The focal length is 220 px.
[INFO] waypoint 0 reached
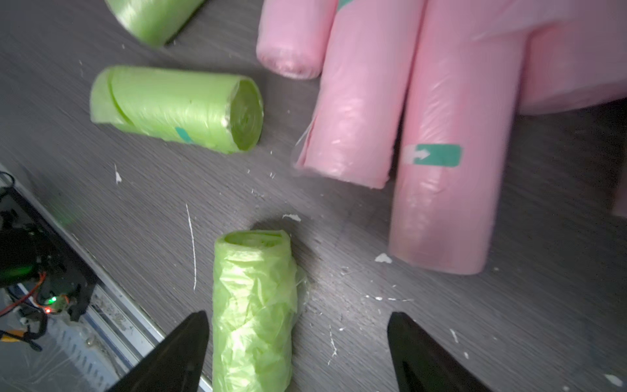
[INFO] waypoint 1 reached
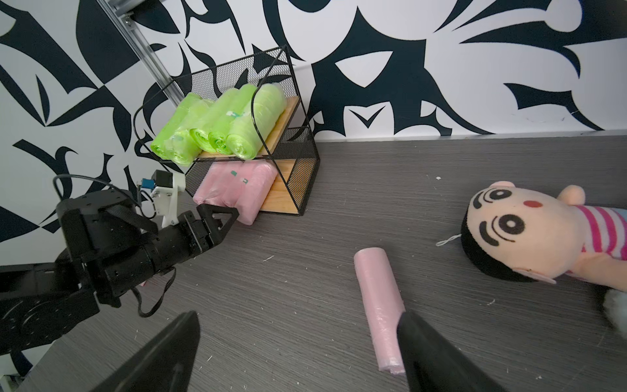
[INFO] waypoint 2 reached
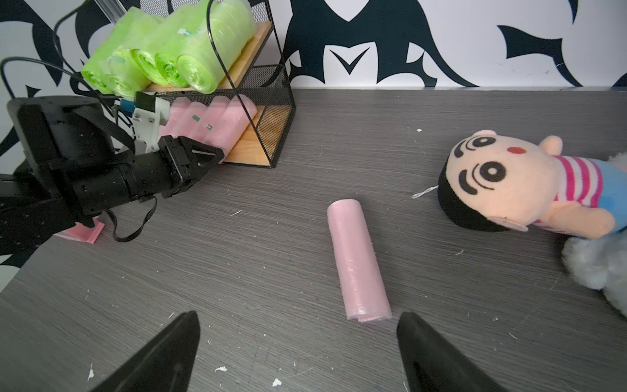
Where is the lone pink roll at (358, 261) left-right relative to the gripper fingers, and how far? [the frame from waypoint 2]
Right 6.6 cm.
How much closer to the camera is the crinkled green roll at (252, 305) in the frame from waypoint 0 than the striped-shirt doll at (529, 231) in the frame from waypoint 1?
9.1 cm.
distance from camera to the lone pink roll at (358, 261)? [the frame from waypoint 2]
26.3 cm.
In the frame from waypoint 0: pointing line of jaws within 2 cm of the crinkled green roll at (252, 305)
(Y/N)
N.
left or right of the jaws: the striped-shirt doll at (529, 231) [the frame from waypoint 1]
Right.
